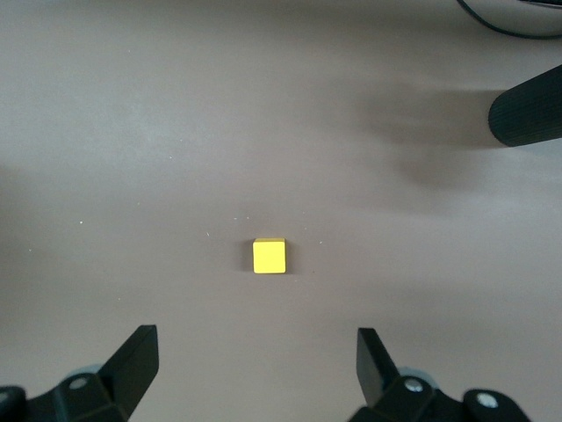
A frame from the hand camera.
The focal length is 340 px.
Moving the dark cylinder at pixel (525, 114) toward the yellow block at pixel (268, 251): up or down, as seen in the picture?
down
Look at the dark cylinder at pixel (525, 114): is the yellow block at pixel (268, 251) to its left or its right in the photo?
left
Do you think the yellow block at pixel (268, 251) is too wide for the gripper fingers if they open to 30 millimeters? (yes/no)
yes
